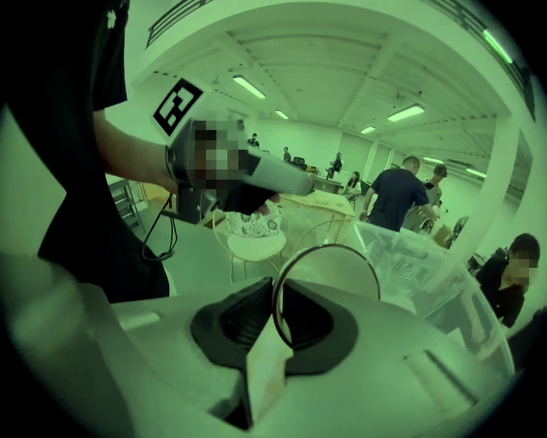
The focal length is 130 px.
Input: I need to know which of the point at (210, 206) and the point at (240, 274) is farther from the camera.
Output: The point at (240, 274) sits farther back.
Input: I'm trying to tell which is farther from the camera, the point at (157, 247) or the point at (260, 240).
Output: The point at (157, 247) sits farther back.
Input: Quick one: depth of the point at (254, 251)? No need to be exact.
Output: Close to 791 millimetres.
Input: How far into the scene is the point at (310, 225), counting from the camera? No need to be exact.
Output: Roughly 2624 millimetres.
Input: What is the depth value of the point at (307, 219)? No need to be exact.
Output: Estimated at 2789 millimetres.
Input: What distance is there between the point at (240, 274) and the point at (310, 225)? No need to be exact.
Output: roughly 1867 millimetres
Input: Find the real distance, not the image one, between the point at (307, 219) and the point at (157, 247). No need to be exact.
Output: The distance is about 2631 millimetres.
